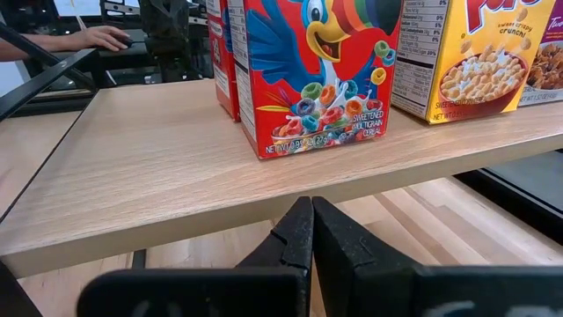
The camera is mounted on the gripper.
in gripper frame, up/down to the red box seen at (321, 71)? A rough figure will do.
up: 5cm

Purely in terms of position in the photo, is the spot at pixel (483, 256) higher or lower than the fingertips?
lower

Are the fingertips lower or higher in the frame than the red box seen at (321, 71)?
lower

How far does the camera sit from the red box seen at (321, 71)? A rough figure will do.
approximately 13cm

